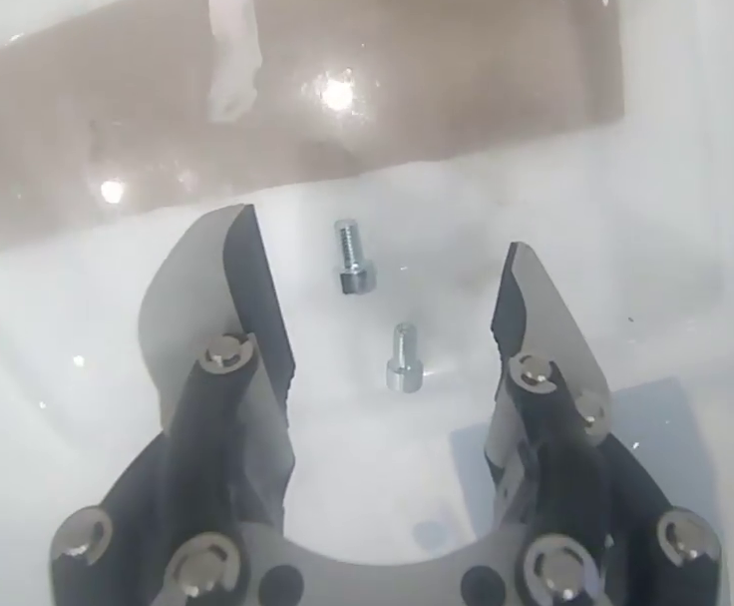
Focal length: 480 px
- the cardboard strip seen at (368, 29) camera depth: 0.121 meters.
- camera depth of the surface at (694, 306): 0.144 meters.
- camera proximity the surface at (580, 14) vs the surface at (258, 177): The surface at (580, 14).
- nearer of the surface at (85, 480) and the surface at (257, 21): The surface at (257, 21).
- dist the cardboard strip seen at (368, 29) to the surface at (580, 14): 0.055 meters.
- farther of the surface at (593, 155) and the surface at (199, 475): The surface at (593, 155).
